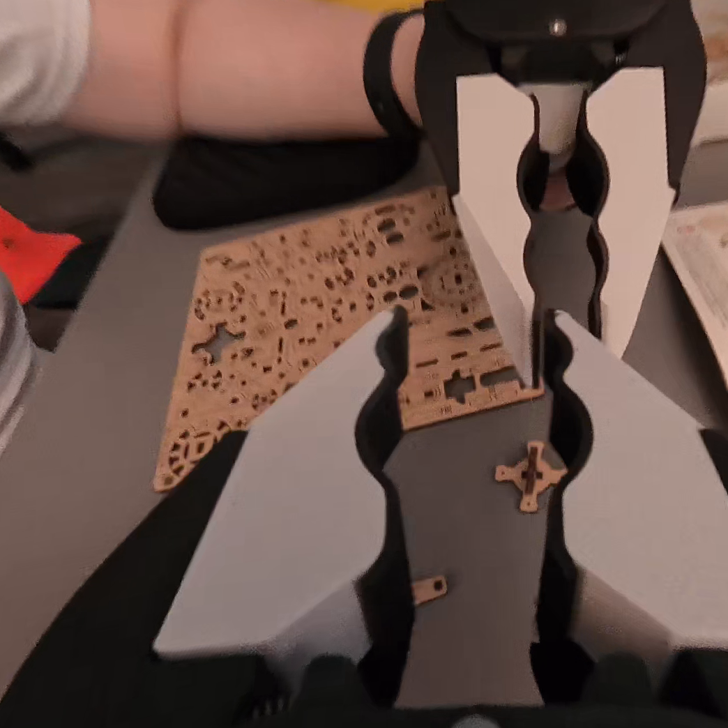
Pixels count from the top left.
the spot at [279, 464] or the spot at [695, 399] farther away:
The spot at [695, 399]
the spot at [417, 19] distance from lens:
29 centimetres
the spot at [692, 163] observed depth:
28 centimetres
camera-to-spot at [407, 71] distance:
29 centimetres
